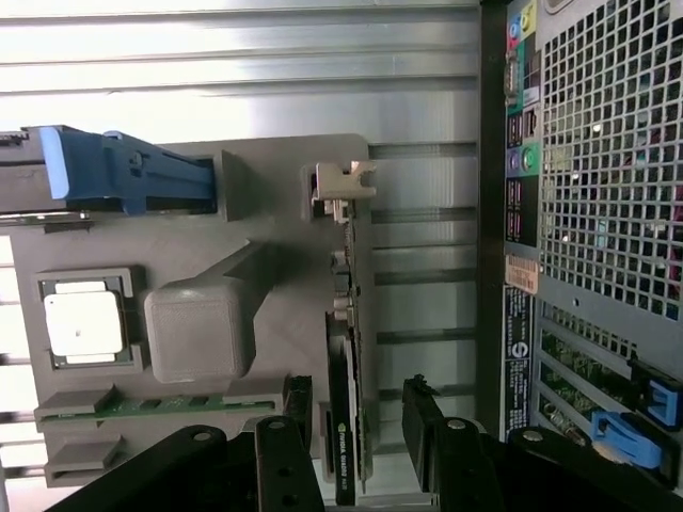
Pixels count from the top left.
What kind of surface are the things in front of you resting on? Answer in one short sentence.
They are resting on a shiny, ribbed metal surface.

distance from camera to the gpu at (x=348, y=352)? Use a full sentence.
The gpu at (x=348, y=352) has a depth from the camera of 19.2 cm.

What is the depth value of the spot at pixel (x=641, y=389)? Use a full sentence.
The spot at pixel (x=641, y=389) lies at roughly 14.4 cm from the camera.

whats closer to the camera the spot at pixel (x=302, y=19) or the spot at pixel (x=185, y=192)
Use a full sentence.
Out of the spot at pixel (x=302, y=19) and the spot at pixel (x=185, y=192), closest to the camera is the spot at pixel (x=185, y=192).

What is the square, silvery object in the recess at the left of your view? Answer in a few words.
A computer processor (CPU)

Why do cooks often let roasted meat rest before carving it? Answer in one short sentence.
Resting helps the meat hold on to its juices when it is cut.

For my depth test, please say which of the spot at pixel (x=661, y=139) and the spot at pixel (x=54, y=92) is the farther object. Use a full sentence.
Depth comparison of the spot at pixel (x=661, y=139) and the spot at pixel (x=54, y=92): the farther is the spot at pixel (x=54, y=92).

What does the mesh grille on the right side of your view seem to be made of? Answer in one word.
Metal

